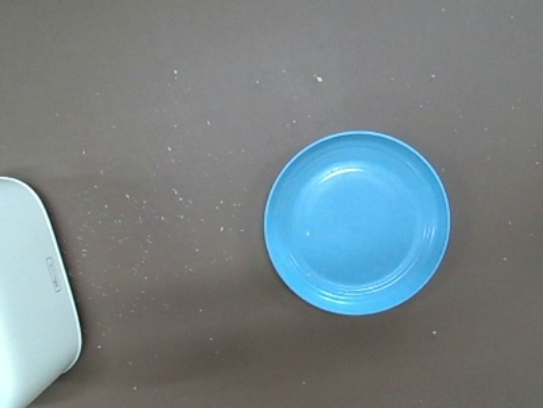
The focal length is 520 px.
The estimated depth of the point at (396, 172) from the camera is 55.8 cm.
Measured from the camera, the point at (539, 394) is 58.8 cm away.
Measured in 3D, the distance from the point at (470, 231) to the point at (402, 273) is 9.0 cm.
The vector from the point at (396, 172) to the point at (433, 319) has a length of 17.5 cm.
